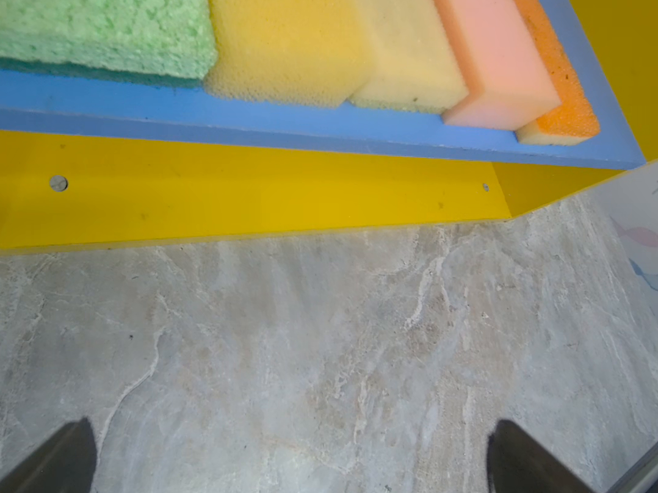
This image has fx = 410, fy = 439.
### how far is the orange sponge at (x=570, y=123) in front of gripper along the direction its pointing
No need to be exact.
20 centimetres.

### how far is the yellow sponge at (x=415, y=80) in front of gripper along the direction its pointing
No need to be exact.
14 centimetres.

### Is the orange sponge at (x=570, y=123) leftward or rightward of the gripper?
Right.

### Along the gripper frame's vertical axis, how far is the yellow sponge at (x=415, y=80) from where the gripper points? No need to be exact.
Up 5 centimetres.

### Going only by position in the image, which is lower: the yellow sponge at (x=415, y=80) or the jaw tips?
The jaw tips.

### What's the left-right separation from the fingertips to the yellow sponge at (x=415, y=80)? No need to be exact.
Right 6 centimetres.

